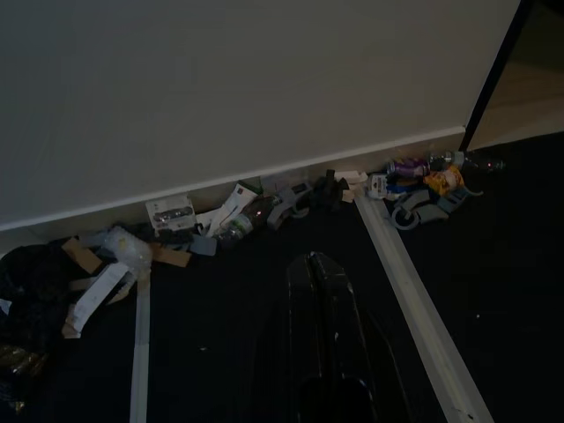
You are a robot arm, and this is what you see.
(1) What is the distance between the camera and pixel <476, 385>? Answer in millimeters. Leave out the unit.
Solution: 421
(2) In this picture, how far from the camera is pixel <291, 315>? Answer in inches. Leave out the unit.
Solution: 3.1
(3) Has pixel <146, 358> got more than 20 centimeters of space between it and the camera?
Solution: Yes
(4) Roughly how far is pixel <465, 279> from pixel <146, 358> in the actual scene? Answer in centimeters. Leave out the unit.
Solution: 45.1
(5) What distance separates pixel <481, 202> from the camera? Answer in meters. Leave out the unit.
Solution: 0.593
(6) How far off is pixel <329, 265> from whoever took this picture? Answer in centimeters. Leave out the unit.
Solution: 9.4
